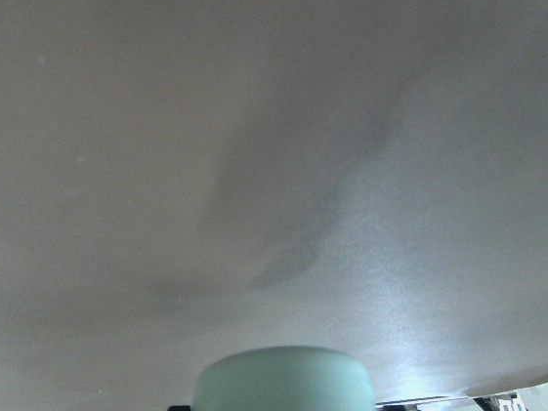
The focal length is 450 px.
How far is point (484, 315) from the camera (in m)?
0.229
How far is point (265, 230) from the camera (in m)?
0.115
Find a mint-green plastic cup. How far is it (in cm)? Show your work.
Position in the image: (293, 377)
Endpoints: (198, 378), (367, 378)
Span in pixels = 367 − 198 = 169 px
True span ≈ 5.7 cm
Distance = focal length × true span / span in pixels = 450 × 5.7 / 169 = 15.2 cm
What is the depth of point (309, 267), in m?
0.141
